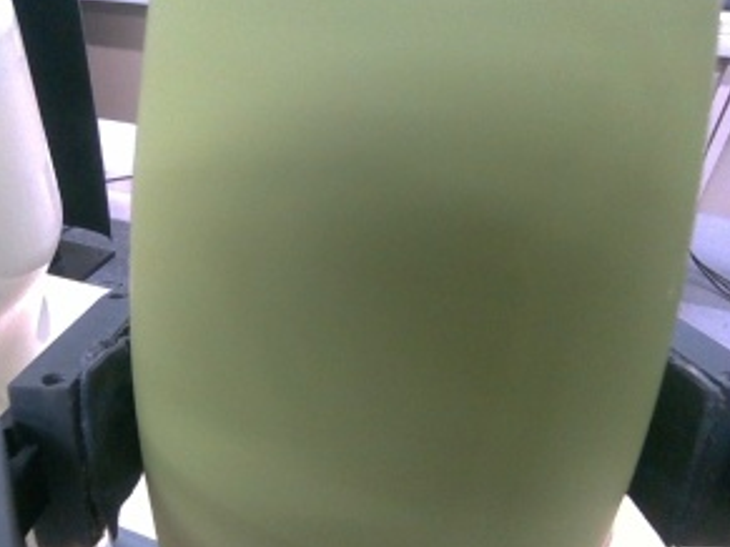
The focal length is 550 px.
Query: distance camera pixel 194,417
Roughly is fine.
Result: 6 centimetres.
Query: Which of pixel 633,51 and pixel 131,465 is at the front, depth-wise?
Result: pixel 633,51
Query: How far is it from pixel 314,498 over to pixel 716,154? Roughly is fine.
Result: I'd say 149 centimetres.
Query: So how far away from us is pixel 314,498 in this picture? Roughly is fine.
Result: 6 centimetres, roughly.
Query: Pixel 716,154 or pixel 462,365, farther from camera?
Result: I'd go with pixel 716,154.
